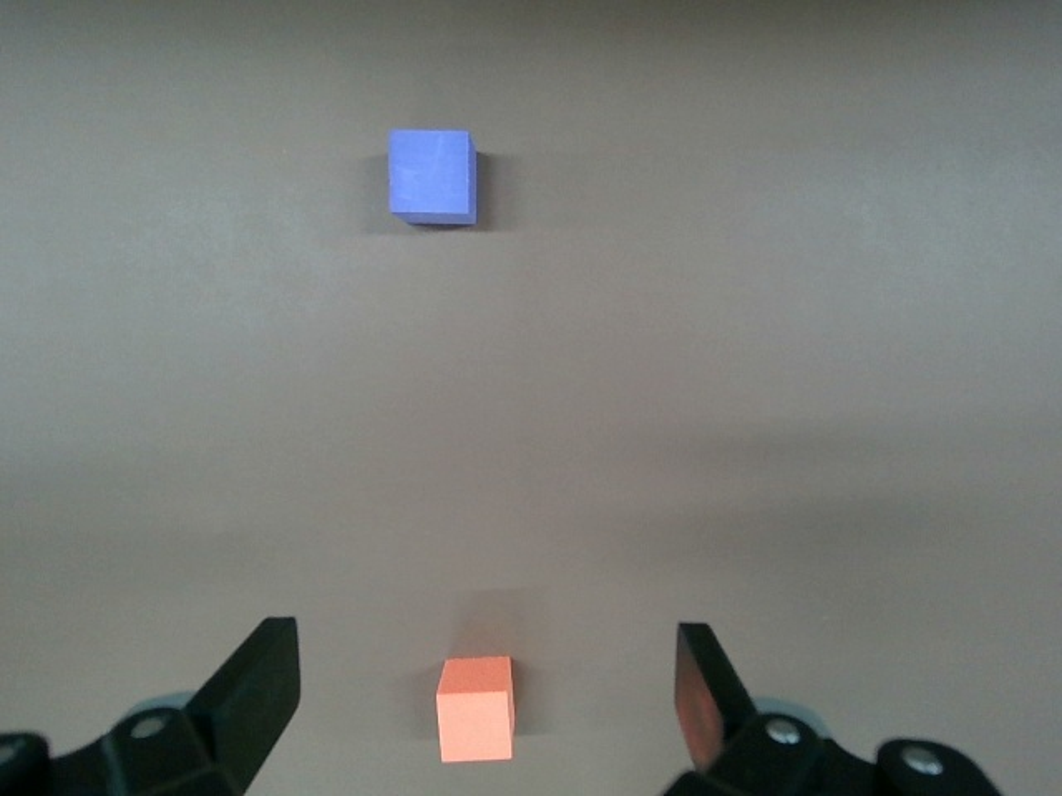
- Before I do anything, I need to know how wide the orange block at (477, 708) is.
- Approx. 0.065 m.
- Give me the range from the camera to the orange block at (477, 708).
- Approx. 0.541 m.
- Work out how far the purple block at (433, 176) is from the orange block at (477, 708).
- Approx. 0.433 m.
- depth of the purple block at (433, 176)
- Approx. 0.475 m.
